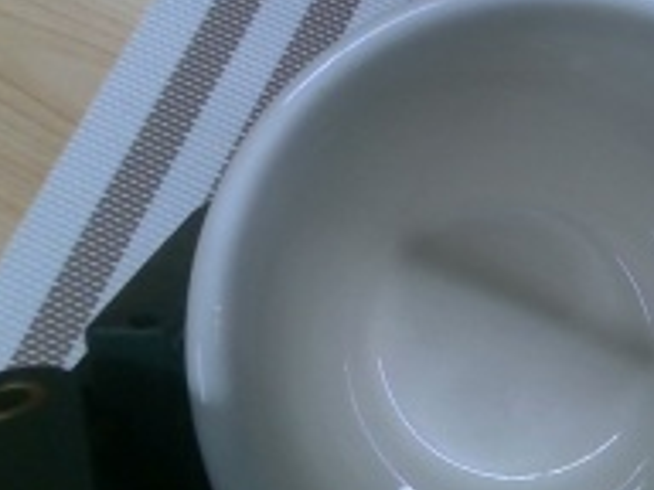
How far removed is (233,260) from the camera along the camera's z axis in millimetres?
71

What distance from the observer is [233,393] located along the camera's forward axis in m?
0.069

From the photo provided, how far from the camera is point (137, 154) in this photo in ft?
0.628

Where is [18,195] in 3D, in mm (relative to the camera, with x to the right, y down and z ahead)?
(-73, -13, 194)

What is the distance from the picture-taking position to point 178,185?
0.189 meters

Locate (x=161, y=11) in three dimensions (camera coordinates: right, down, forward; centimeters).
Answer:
(-4.2, -6.0, 19.6)

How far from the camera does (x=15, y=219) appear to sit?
19.4 centimetres

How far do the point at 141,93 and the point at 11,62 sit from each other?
3.4 cm

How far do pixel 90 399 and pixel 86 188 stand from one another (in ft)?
0.424

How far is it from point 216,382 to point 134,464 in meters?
0.012

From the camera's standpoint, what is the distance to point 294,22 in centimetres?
19.1

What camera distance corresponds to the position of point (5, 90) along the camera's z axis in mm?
198

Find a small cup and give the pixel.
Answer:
(556, 284)

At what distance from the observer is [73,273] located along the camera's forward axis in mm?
190
